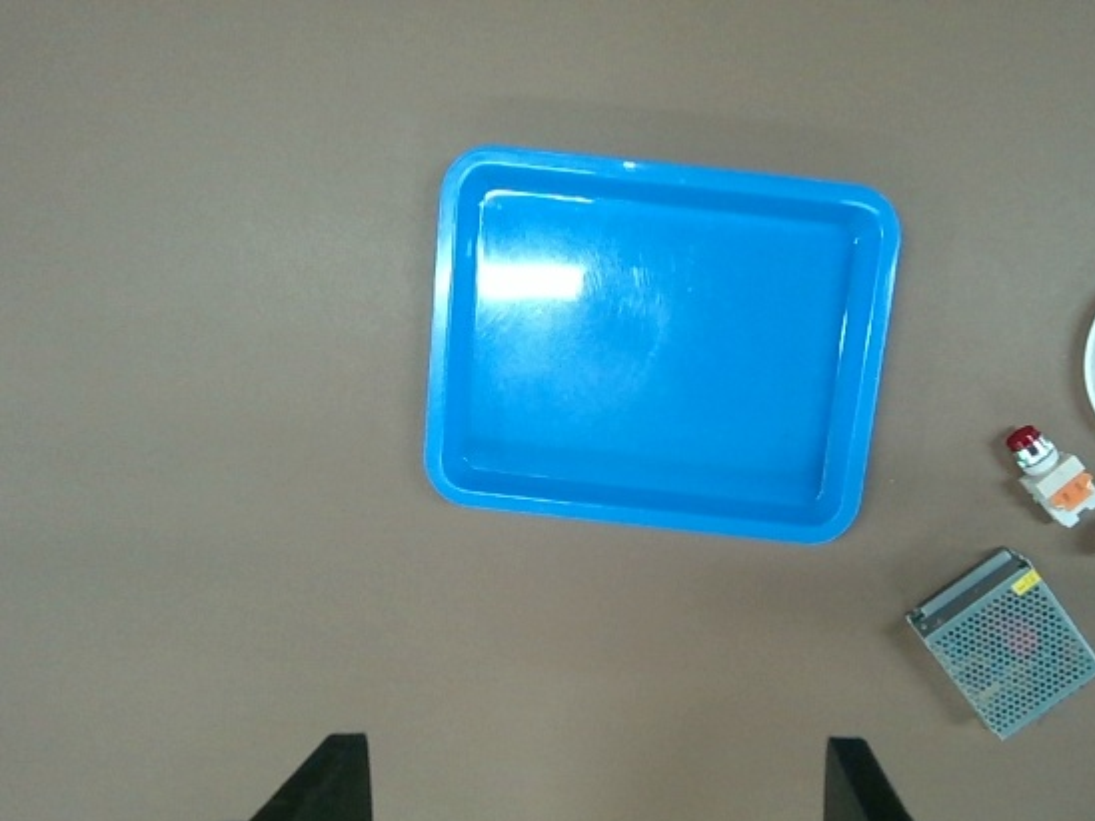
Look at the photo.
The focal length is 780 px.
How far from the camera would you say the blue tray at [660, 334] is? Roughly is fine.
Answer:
Estimated at 23 in.
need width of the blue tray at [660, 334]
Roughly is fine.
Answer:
Approximately 13 in.
